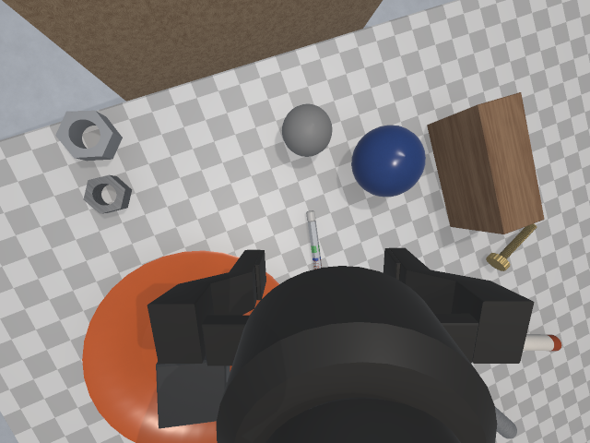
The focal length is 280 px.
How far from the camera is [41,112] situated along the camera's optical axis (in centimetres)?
91.1

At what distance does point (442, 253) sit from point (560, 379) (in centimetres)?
21.4

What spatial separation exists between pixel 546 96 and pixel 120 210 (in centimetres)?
41.1

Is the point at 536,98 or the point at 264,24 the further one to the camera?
the point at 264,24

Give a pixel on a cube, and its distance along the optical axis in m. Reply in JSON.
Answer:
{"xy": [189, 392], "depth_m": 0.196}

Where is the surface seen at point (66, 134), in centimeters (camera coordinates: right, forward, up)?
(-16.0, 20.0, 6.1)

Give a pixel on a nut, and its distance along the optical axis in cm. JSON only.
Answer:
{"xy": [97, 197], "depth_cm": 21.5}

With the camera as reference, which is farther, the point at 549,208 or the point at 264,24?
the point at 264,24

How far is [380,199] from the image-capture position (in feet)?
0.862

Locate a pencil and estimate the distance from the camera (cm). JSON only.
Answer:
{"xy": [313, 239], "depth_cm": 24.7}

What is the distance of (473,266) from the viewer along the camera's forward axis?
286 mm

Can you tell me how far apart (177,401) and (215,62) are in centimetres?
97.1

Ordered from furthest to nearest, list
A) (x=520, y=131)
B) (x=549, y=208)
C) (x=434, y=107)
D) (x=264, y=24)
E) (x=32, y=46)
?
(x=32, y=46) > (x=264, y=24) > (x=549, y=208) > (x=434, y=107) > (x=520, y=131)

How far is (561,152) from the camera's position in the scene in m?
0.293

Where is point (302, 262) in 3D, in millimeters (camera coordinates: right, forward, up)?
(7, 255, -37)

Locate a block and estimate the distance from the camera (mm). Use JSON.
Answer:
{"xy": [488, 167], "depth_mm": 214}

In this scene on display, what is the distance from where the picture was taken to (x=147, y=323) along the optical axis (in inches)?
9.12

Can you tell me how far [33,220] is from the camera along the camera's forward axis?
216 mm

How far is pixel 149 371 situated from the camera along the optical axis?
9.27 inches

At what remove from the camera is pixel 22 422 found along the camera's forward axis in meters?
0.226

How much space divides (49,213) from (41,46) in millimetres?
1064

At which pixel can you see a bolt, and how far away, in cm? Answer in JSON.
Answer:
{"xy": [501, 258], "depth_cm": 27.1}

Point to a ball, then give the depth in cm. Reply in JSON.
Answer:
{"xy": [307, 130], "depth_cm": 20.7}
